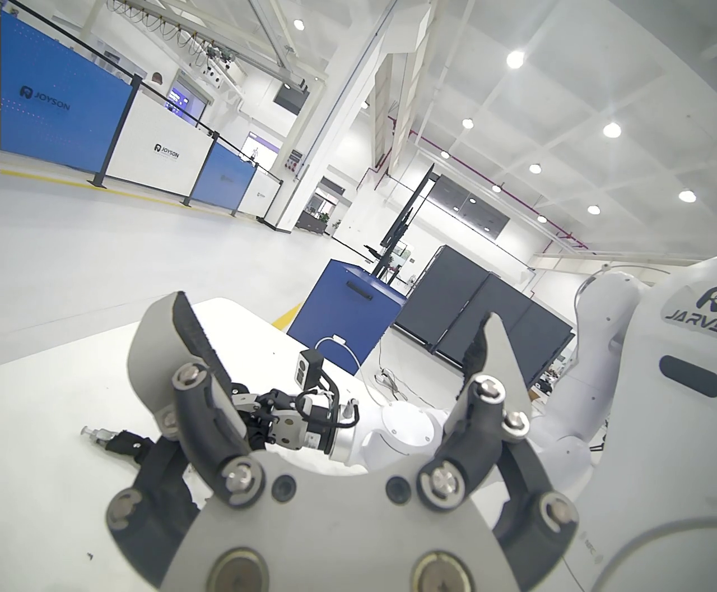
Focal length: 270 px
Let me know how far beyond the surface at (140, 170) the surface at (366, 229) sits along the viewing direction. I need it in m.
Answer:
About 3.88 m.
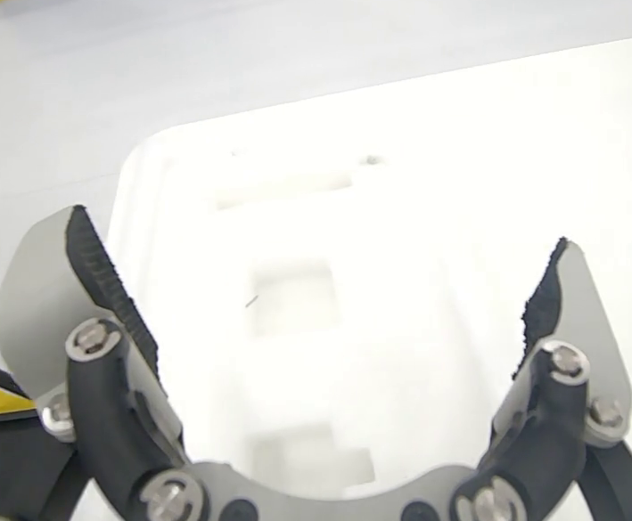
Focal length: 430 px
Let me know how far beyond the surface at (49, 367) the surface at (388, 147) sits along the viewing direction. I need it in m.
Answer:
About 0.20 m.
